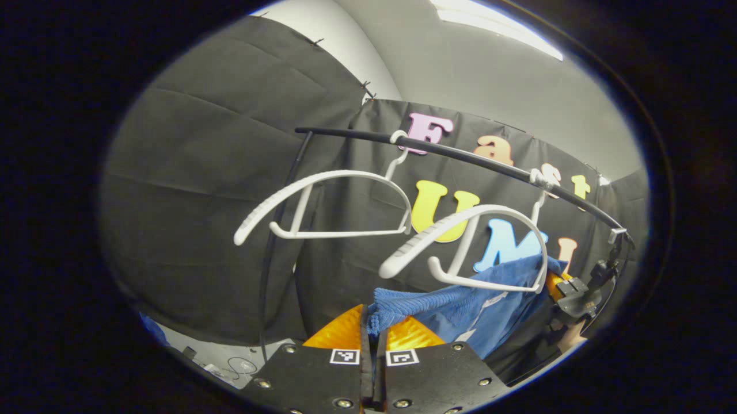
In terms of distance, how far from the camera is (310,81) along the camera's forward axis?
733 millimetres

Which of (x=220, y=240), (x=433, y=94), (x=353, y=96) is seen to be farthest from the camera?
(x=433, y=94)

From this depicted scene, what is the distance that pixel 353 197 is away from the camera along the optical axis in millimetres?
927

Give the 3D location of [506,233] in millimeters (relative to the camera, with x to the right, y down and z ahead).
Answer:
(664, 131, 702)

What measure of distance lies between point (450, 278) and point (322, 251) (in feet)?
2.746

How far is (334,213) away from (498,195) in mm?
866

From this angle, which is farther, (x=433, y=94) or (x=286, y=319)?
(x=433, y=94)

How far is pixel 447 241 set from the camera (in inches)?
30.93

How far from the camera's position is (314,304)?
811 millimetres

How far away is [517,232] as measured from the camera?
2.236 feet

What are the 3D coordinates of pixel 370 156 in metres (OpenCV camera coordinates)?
(0.006, -0.342, 0.997)

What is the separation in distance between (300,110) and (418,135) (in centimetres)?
68.4

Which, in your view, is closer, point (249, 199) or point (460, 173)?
point (249, 199)

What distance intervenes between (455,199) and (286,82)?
1105 mm

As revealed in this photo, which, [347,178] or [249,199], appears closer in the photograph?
[249,199]

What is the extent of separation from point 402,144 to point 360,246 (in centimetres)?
66.4

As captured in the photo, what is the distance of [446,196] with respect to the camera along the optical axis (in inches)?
34.86

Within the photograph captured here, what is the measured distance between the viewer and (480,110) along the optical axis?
1.878m

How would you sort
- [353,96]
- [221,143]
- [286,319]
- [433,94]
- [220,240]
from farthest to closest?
[433,94], [353,96], [286,319], [220,240], [221,143]

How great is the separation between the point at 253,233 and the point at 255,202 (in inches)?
6.45

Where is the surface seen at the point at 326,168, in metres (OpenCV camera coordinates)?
(-0.239, -0.259, 0.987)

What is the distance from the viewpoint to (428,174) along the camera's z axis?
936 millimetres

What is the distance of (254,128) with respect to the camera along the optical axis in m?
0.606
